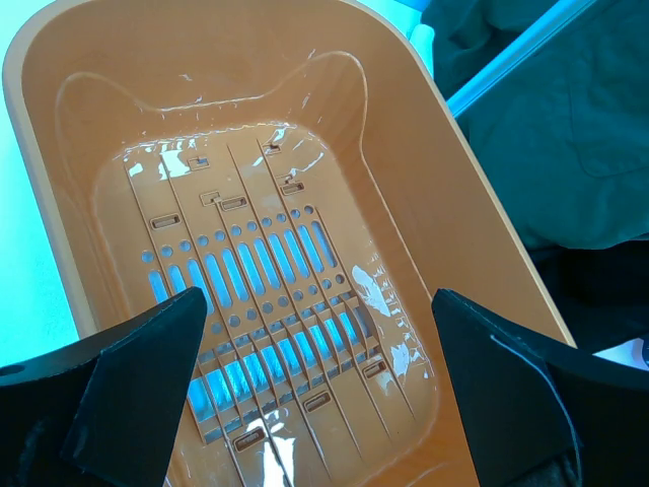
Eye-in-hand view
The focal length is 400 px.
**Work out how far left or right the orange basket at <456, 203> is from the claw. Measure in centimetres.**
10.6 centimetres to the right or so.

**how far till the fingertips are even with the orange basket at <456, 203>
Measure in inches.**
Roughly 6.0 inches.

